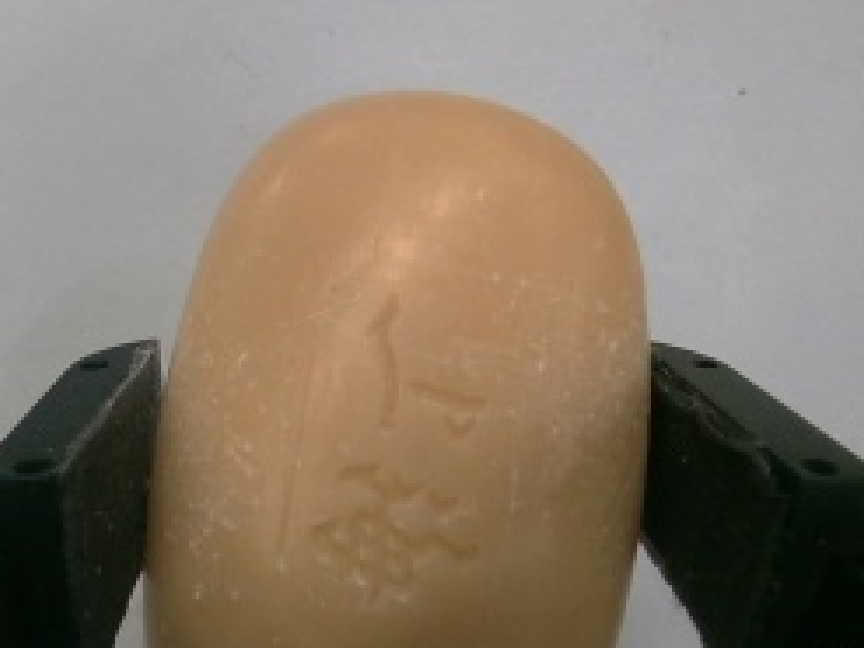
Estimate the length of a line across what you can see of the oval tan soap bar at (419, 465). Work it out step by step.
Actual size ≈ 5.8 cm
Edge pixels: (158, 449), (640, 479)
Apparent size = sqrt((640 - 158)^2 + (479 - 449)^2) = 483 px
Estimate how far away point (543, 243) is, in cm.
8.8
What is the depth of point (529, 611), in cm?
8.2
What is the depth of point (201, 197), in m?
0.157
